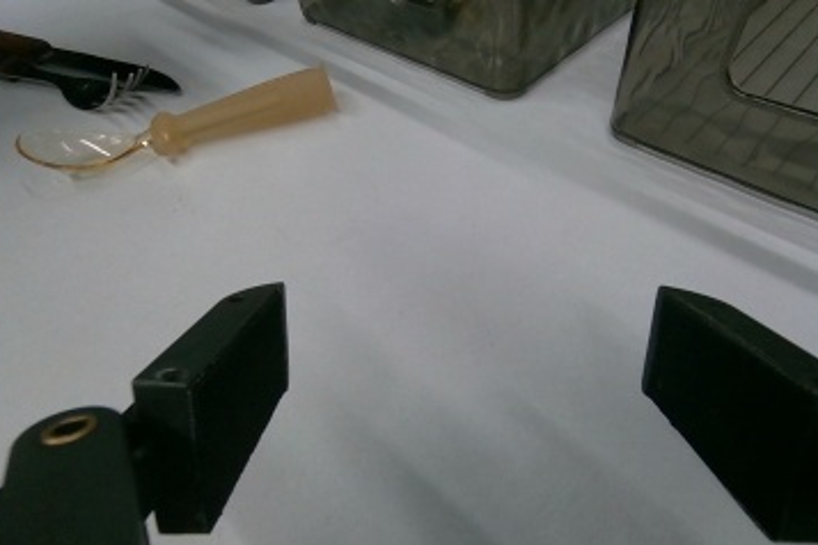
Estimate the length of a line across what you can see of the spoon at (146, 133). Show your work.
Physical size ≈ 14.0 cm
Edges: (31, 160), (330, 91)
Size in the image = √((330 − 31)² + (160 − 91)²) = 307 px
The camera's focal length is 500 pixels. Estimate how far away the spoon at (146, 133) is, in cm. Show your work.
Distance from the camera = focal length × physical size / size in the image = 500 × 14.0 / 307 = 22.8 cm
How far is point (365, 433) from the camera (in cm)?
12.9
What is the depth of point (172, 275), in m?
0.170
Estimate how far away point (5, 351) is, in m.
0.158
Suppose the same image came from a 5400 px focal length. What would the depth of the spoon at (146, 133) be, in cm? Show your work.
Distance from the camera = focal length × physical size / size in the image = 5400 × 14.0 / 307 = 246.3 cm
